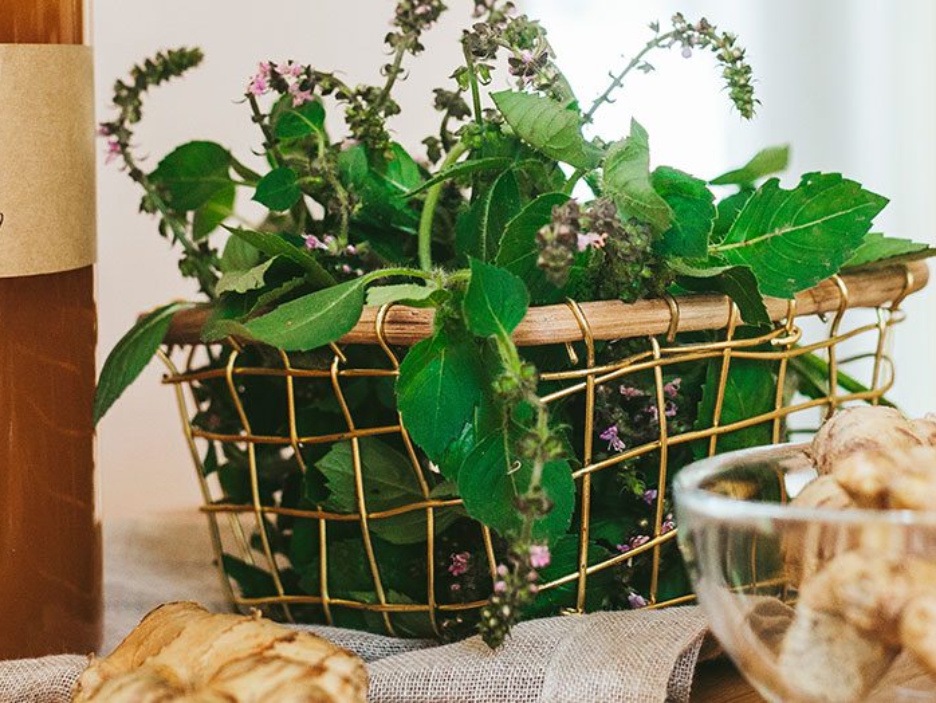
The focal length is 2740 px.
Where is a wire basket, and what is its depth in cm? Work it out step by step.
Location: (608, 395)
Endpoints: (209, 511), (888, 360)
Size in pixels = √((888 - 209)² + (511 - 360)²) = 696 px
True size ≈ 16.4 cm
Depth = focal length × true size / size in pixels = 2740 × 16.4 / 696 = 64.6 cm
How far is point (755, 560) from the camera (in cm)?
51.1
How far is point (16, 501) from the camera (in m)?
0.631
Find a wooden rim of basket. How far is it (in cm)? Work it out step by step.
Location: (625, 317)
Endpoints: (165, 337), (927, 282)
Size in pixels = √((927 - 165)² + (337 - 282)²) = 764 px
True size ≈ 17.1 cm
Depth = focal length × true size / size in pixels = 2740 × 17.1 / 764 = 61.3 cm
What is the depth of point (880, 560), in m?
0.488
